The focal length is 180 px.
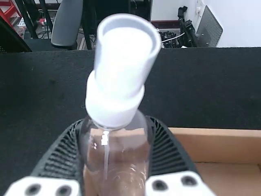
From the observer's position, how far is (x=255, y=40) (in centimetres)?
71.0

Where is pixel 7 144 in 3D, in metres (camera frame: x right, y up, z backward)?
(-0.119, -0.048, -0.184)

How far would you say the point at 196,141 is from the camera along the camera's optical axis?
14.7 cm

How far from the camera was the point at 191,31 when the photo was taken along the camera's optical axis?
1.316m

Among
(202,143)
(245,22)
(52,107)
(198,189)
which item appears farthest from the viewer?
(245,22)

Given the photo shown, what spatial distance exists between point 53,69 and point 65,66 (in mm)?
16

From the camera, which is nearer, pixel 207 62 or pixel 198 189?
pixel 198 189

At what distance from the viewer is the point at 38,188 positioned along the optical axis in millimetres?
76

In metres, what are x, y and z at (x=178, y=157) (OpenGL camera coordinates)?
(0.025, -0.031, -0.092)

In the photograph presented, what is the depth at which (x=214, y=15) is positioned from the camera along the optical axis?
41.29 inches

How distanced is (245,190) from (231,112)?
75 mm

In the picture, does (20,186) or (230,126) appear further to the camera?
(230,126)

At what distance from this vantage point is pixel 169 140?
10.4 centimetres

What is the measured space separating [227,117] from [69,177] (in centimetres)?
17.2

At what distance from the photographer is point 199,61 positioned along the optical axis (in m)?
0.244

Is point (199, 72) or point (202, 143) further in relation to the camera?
point (199, 72)

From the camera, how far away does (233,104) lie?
0.668 ft

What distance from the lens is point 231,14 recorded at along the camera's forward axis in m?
0.882

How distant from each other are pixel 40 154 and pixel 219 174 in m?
0.164

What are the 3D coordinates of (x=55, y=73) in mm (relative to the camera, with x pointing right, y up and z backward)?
(-93, 29, -237)

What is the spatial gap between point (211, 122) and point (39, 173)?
165mm

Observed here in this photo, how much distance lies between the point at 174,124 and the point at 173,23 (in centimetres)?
158.7

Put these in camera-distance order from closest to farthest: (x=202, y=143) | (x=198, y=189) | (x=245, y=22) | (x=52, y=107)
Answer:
(x=198, y=189) < (x=202, y=143) < (x=52, y=107) < (x=245, y=22)
